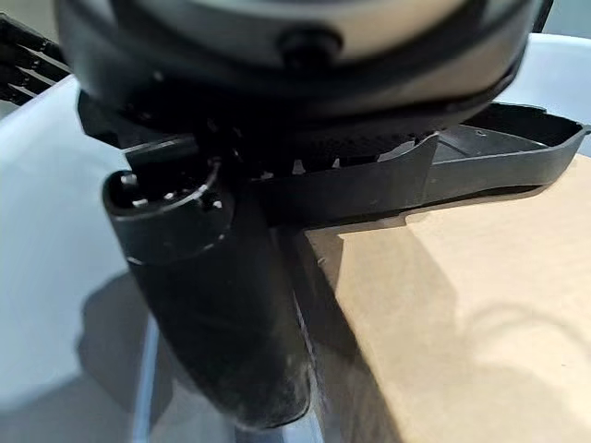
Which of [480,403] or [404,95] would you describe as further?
[480,403]

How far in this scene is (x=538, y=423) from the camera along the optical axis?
7.4 centimetres

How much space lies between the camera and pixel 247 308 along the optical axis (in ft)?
0.21

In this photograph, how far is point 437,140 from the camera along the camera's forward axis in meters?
0.08

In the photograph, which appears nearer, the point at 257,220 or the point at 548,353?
the point at 257,220

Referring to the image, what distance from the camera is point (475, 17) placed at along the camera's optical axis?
40 millimetres

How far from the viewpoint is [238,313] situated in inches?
2.56

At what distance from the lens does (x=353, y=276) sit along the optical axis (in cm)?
7.7

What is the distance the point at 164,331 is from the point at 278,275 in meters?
0.03

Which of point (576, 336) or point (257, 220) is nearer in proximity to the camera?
point (257, 220)

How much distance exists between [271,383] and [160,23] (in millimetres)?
84

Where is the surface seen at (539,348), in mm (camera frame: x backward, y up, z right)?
(-87, -37, 77)

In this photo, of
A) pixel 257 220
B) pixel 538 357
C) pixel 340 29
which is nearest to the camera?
pixel 340 29

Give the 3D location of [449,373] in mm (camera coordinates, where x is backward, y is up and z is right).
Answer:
(-83, -42, 45)

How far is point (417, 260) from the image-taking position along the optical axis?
83 mm

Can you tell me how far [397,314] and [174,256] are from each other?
0.179ft

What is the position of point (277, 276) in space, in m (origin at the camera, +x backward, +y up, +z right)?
(-0.071, -0.011, -0.005)

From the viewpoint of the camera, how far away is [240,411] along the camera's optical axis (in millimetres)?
83

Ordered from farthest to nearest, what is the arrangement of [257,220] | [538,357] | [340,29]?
[538,357] > [257,220] > [340,29]

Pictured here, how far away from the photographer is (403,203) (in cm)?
9.1

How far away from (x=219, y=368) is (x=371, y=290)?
0.04m

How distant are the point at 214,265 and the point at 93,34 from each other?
43 millimetres
